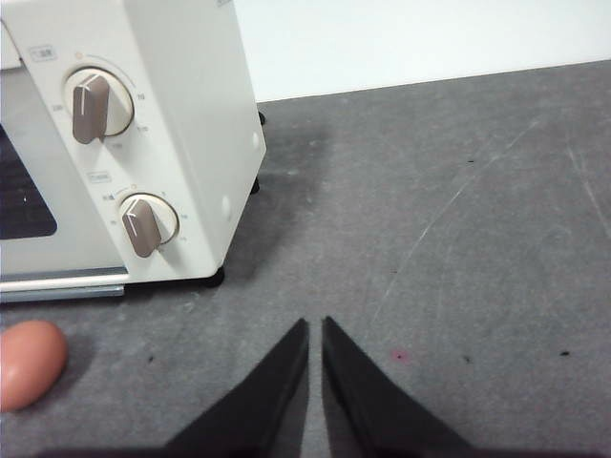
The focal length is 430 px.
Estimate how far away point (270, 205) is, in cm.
42.2
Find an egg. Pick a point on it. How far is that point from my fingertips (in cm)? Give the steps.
Where the fingertips would meet: at (316, 330), depth ≈ 12.3 cm
Egg: at (32, 345), depth ≈ 25.7 cm
Forward = object depth - fingertip depth = 25.7 - 12.3 = 13.4 cm
Right of the fingertips ≈ -16.7 cm
Down from the fingertips ≈ 4.1 cm
Distance = √(forward² + right² + down²) = √(13.4² + (-16.7)² + 4.1²) = 21.8 cm
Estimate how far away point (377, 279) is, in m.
0.312
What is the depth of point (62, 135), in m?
0.242
